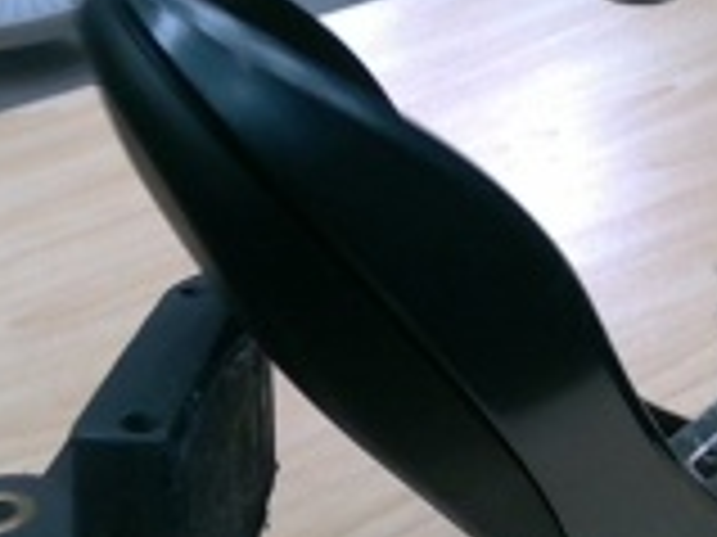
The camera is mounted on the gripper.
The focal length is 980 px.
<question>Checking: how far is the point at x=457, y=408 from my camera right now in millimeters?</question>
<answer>79 mm</answer>
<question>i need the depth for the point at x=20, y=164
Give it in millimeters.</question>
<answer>479 mm</answer>
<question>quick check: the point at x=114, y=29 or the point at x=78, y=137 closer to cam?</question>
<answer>The point at x=114, y=29</answer>
